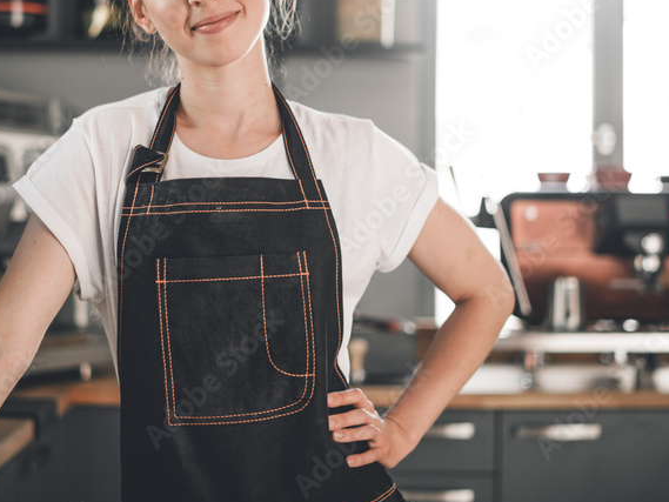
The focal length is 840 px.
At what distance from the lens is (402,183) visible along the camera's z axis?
1134mm

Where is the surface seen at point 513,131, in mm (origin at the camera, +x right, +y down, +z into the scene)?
(575, -389, 2740)

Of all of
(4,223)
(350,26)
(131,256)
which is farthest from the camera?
(350,26)

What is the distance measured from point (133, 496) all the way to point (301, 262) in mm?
357

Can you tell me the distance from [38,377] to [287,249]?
112cm

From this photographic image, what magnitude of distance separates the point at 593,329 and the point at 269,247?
134 cm

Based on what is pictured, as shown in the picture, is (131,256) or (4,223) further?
(4,223)

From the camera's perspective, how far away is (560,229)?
2160 millimetres

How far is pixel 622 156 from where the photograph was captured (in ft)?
9.20

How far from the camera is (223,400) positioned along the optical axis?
1021mm

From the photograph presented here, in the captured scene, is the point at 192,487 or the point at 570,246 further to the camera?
the point at 570,246

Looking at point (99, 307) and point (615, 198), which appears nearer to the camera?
point (99, 307)

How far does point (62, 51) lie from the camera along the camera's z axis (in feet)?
8.13

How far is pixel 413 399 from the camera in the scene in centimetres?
123

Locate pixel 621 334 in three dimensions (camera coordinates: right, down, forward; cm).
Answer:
(71, 21, 216)

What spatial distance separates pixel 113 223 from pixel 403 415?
0.49 metres

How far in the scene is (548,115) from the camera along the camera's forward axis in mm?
2762

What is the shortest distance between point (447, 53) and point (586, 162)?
0.58 meters

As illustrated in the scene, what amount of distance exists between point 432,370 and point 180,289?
0.42 m

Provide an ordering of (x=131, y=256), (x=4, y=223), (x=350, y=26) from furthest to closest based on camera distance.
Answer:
1. (x=350, y=26)
2. (x=4, y=223)
3. (x=131, y=256)

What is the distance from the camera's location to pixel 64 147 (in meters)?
1.02

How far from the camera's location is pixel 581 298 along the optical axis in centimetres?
215

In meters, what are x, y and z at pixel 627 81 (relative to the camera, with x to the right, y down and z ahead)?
(0.95, -0.56, 2.79)
